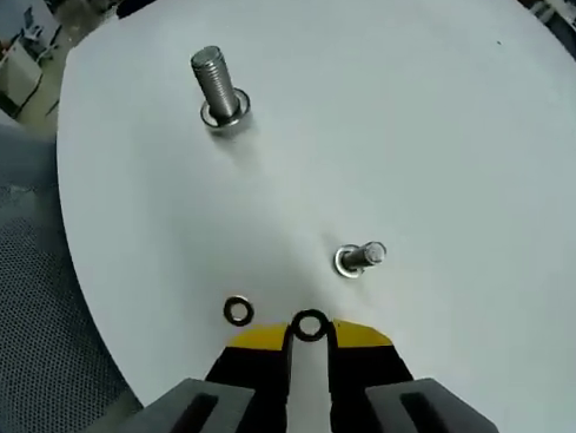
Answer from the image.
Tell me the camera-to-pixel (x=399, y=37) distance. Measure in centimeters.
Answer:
19.9
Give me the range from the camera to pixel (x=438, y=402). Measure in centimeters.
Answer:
4.2
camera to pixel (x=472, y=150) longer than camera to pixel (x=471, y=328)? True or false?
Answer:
true
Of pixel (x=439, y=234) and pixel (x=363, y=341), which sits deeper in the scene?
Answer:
pixel (x=439, y=234)
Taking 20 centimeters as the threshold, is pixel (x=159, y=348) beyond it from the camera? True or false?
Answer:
false
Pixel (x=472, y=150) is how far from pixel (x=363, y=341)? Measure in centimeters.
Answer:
18.5
